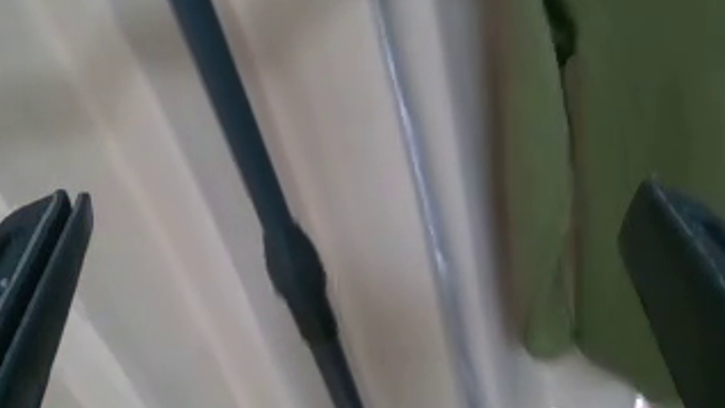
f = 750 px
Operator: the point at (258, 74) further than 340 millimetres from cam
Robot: yep
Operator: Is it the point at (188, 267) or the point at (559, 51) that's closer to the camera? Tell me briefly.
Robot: Closer: the point at (559, 51)
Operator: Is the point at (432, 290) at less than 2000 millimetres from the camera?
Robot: yep
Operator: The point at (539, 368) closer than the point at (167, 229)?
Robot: nope
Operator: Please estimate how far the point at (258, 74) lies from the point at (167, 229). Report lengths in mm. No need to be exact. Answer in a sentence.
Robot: It's about 192 millimetres.
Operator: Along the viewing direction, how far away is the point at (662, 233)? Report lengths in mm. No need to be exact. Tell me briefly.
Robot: 158 millimetres.
